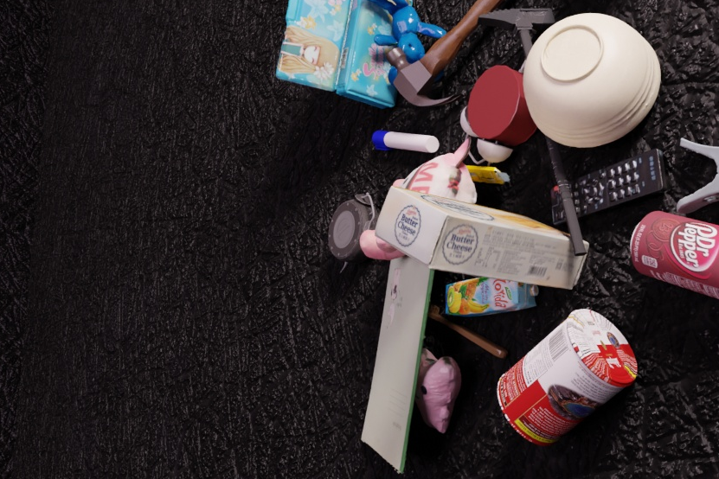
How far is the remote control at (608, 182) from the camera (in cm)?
84.8
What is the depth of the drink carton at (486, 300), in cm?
93.1
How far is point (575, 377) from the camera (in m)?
0.750
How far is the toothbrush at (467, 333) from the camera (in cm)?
97.2
